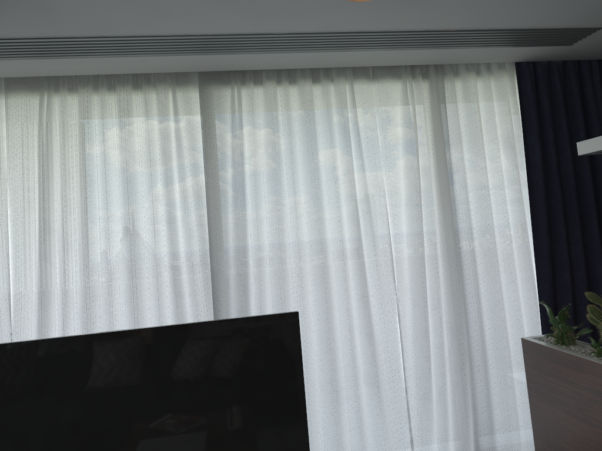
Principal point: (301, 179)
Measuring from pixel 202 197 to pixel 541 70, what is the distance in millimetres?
2352

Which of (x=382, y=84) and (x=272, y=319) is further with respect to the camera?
(x=382, y=84)

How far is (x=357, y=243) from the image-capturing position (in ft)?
10.3

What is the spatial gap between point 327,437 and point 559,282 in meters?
1.75

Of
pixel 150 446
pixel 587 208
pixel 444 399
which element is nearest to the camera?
pixel 150 446

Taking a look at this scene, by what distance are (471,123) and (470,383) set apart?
1.63m

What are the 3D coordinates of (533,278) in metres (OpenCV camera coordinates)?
(1.47, 0.63, 3.29)

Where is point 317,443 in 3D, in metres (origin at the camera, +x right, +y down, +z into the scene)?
(0.10, 1.54, 3.02)

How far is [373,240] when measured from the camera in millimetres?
3182

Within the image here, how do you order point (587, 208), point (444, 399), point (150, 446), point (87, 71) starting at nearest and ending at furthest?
point (150, 446)
point (87, 71)
point (444, 399)
point (587, 208)

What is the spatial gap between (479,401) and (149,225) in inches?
89.8

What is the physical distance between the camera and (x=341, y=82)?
128 inches

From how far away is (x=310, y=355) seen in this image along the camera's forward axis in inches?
121

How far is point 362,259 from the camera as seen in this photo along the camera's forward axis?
3.13 metres

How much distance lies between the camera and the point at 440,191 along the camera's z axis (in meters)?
3.33

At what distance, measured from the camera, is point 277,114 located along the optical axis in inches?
125

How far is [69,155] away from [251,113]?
1086 millimetres

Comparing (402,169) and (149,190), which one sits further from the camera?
(402,169)

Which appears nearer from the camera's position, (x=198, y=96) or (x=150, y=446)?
(x=150, y=446)

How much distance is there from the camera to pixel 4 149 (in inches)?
117

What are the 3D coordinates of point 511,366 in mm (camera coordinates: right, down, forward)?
(1319, 1175, 3250)

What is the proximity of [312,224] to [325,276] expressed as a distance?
0.33m

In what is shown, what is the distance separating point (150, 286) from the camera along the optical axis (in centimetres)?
303
